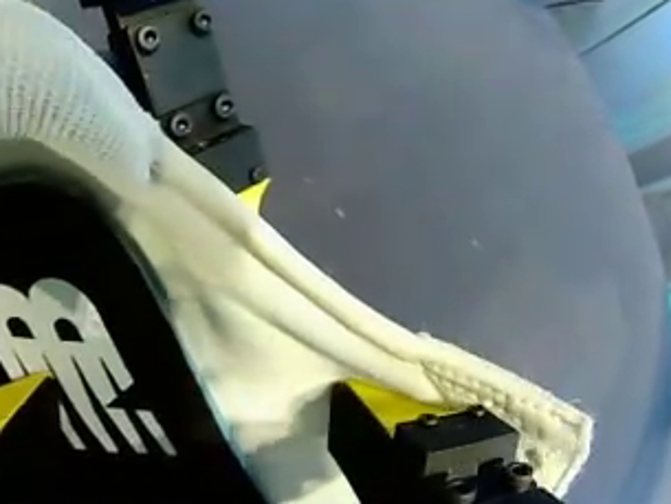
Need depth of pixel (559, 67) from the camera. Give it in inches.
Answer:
Approximately 12.8 inches
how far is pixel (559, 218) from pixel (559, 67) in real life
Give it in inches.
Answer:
Approximately 5.4 inches
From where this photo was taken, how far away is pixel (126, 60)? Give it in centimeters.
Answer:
Approximately 8.3 centimeters
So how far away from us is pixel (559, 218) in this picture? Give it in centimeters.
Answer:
Approximately 27.3 centimeters
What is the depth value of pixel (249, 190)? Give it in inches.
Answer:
Approximately 4.1 inches
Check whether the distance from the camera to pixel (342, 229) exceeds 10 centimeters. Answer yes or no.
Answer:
Yes
